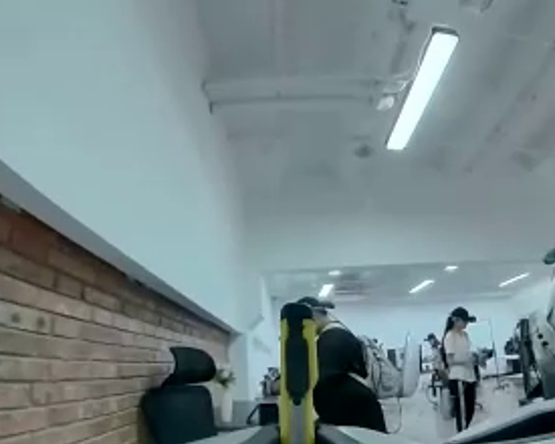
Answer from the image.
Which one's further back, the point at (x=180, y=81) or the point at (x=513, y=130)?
the point at (x=513, y=130)

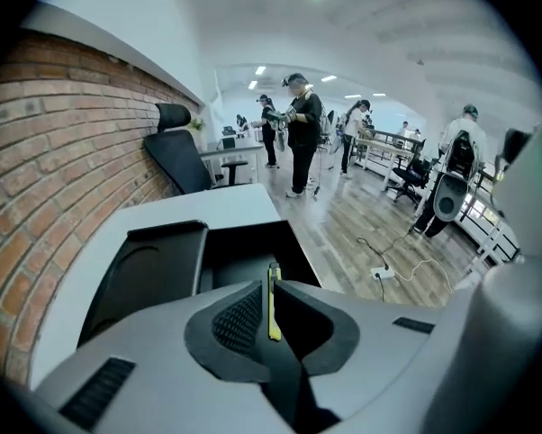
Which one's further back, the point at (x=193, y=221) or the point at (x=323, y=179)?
the point at (x=323, y=179)

